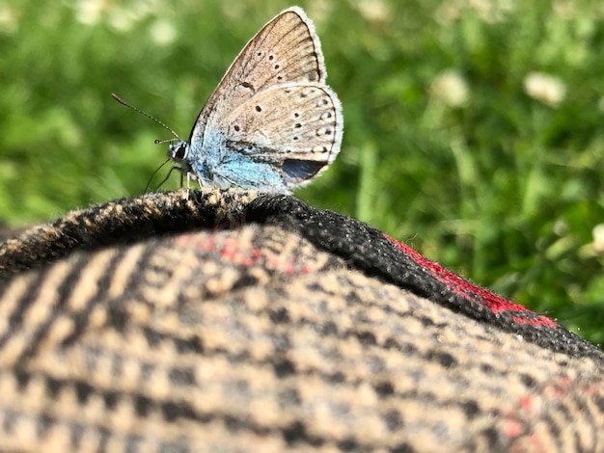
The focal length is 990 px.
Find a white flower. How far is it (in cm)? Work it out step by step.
Position in the image: (545, 88)
Edges: (524, 79), (565, 96)
Size in pixels = sqrt((565 - 524)^2 + (96 - 79)^2) = 44 px
Physical size: about 1.9 cm
Depth = focal length * physical size / size in pixels = 990 * 1.9 / 44 = 42.8 cm
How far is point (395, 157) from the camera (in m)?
0.41
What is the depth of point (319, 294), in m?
0.20
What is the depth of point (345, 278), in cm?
20.6
